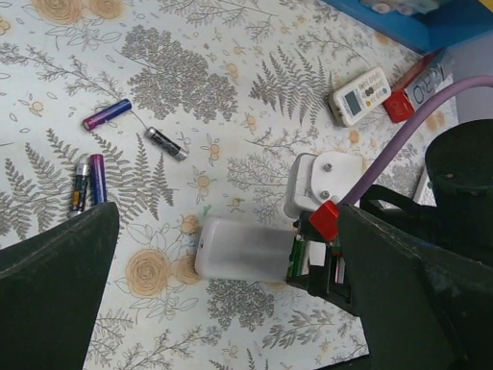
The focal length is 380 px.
[request] How far is the smaller white remote from me, looking through this camera, in centimeters?
[reply] 50.1
[request] fingers to the remote control how far
Give it in centimeters.
[reply] 21.8
[request] The smaller white remote sideways from the fingers: how far, in centimeters?
[reply] right 16.9
